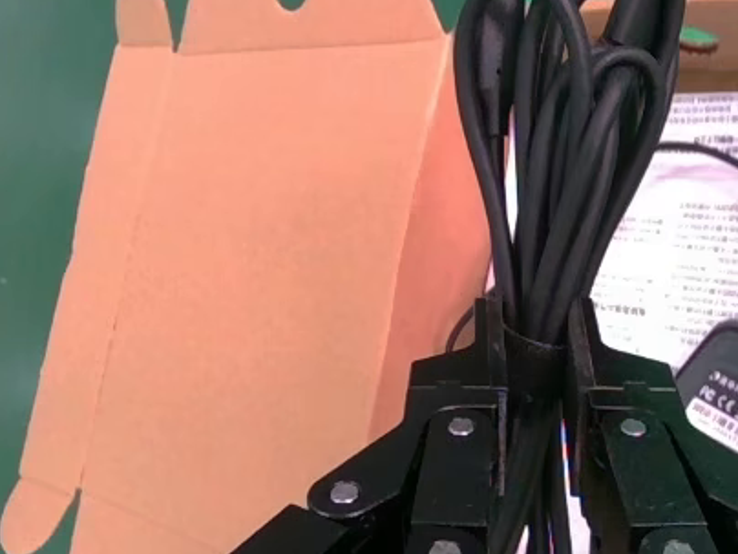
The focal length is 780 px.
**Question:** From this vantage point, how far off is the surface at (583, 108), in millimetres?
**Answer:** Approximately 137 mm.

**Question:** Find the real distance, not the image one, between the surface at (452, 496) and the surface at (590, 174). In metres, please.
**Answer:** ~0.068 m

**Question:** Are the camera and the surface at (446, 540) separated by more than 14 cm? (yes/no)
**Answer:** No.

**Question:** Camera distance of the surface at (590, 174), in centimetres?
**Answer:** The camera is 13.9 cm from the surface at (590, 174).

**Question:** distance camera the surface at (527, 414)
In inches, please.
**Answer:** I'd say 5.8 in.

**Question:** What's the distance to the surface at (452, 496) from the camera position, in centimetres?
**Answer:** I'd say 10.0 cm.

